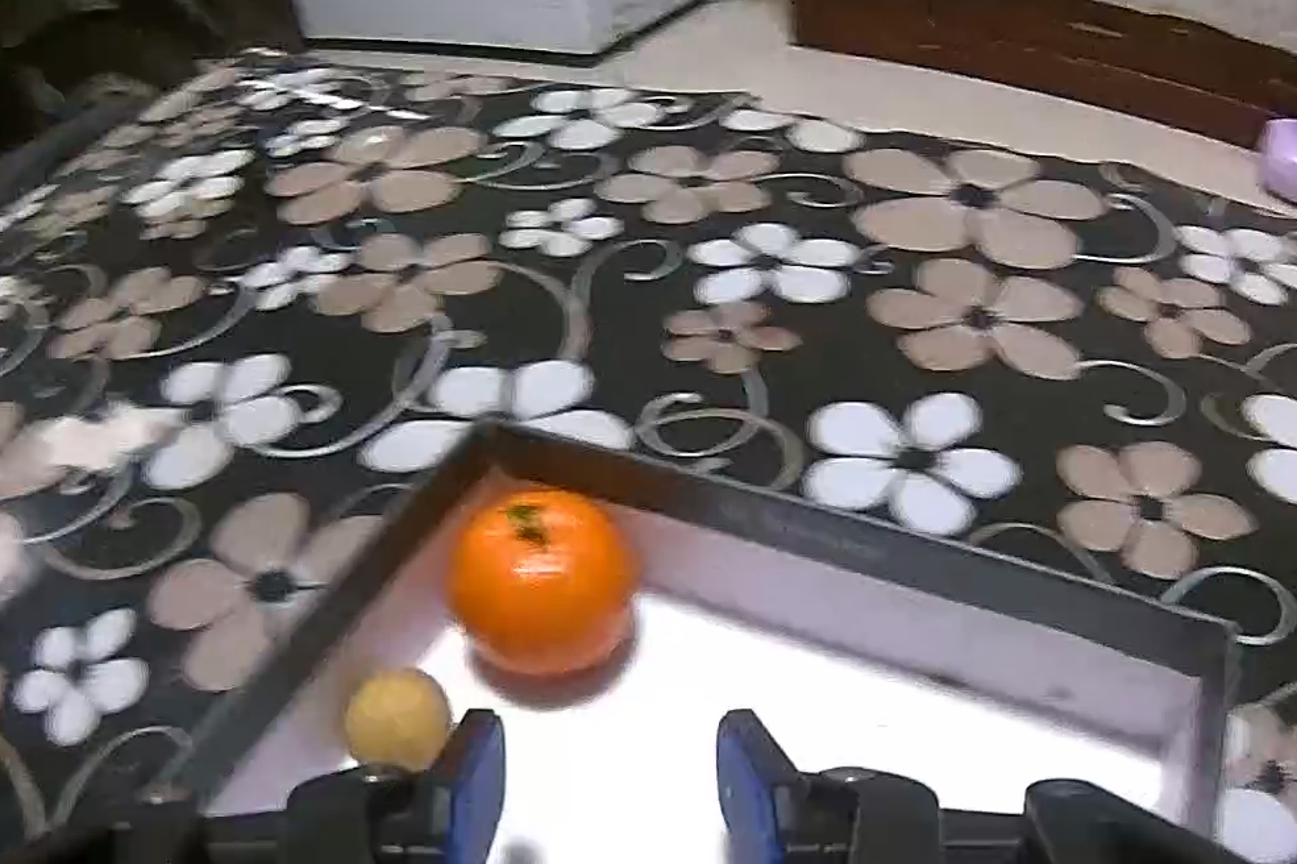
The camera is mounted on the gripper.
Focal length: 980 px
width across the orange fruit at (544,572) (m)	0.040
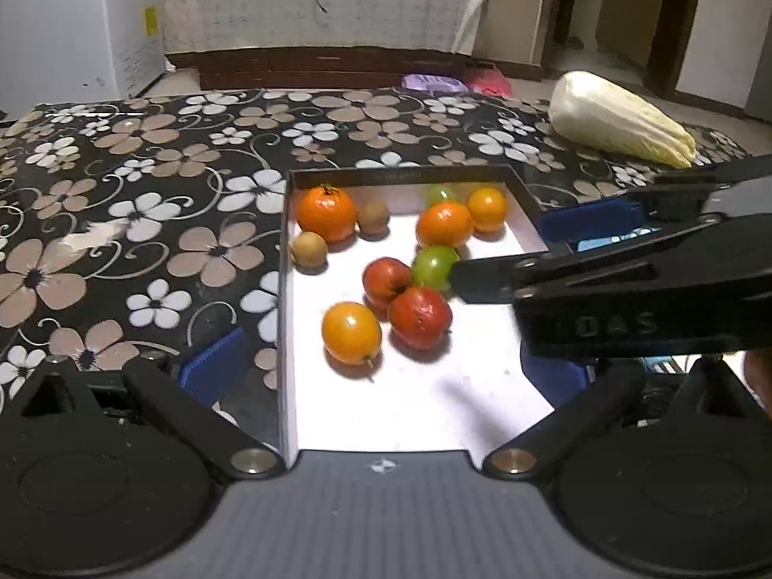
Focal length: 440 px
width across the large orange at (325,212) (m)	0.042
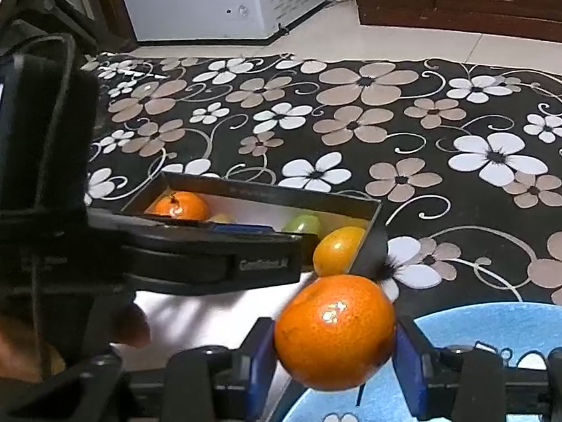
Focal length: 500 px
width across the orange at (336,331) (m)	0.034
